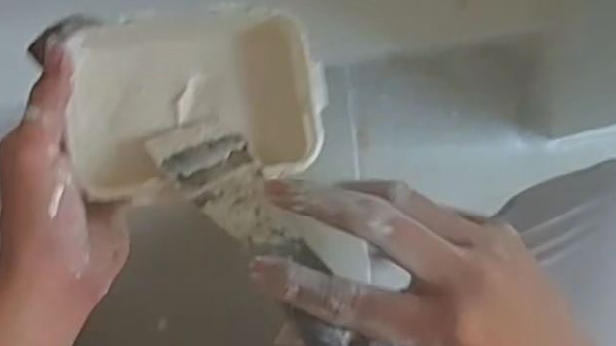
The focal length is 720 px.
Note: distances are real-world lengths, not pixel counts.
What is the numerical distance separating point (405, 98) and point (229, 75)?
1.535ft

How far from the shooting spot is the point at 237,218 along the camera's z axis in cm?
36.4

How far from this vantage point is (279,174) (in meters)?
0.396

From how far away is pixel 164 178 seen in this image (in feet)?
1.260

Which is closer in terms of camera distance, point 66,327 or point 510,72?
point 66,327

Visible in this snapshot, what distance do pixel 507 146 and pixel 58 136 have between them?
0.626 meters

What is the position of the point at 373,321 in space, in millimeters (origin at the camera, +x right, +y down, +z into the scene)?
(27, 61, 299)

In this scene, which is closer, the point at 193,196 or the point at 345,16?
the point at 193,196

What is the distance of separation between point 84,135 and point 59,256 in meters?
0.079

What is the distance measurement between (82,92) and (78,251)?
0.316ft

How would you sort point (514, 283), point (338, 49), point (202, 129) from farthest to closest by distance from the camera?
point (338, 49) → point (202, 129) → point (514, 283)

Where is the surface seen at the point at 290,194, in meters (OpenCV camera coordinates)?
(-0.008, 0.009, 0.314)

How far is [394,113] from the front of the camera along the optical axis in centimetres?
86.8

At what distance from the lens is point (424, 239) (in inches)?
11.80

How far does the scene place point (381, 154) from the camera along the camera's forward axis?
870mm

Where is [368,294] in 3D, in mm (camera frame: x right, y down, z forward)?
(25, 50, 301)

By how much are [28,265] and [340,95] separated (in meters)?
0.543

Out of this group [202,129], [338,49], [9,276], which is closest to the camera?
[9,276]

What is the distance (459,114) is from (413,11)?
134 mm

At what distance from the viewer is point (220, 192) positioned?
378mm

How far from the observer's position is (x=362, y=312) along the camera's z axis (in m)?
0.298

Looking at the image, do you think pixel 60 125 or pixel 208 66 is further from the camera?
pixel 208 66

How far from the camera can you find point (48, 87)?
0.368 m
